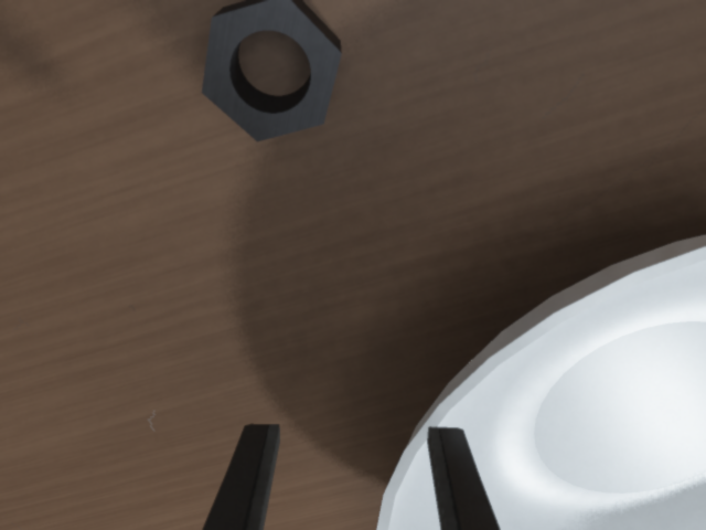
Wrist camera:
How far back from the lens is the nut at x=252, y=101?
12.2 cm
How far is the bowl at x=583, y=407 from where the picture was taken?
18.2 cm
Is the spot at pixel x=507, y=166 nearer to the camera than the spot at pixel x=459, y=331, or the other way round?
the spot at pixel x=507, y=166
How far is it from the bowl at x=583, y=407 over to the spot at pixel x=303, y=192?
11.3 cm
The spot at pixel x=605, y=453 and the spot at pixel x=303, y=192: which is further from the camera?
the spot at pixel x=605, y=453
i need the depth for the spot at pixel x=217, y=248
15.2 cm
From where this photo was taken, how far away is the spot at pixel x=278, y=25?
11.1 cm
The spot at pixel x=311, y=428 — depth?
18.9 cm
